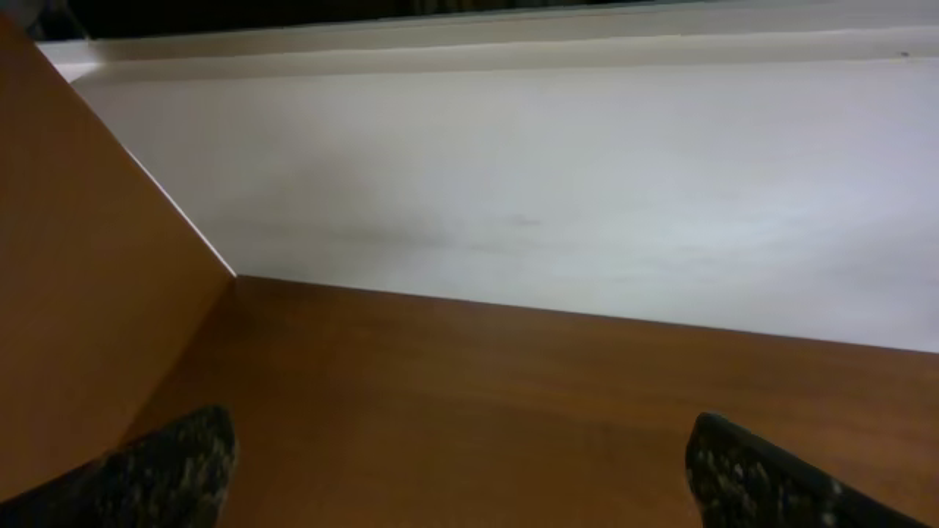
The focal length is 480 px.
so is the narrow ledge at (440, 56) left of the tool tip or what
Yes
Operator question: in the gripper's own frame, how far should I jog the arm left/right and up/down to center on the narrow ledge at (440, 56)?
2.7 cm left and 5.3 cm up
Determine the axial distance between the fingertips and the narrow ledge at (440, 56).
39.7 cm
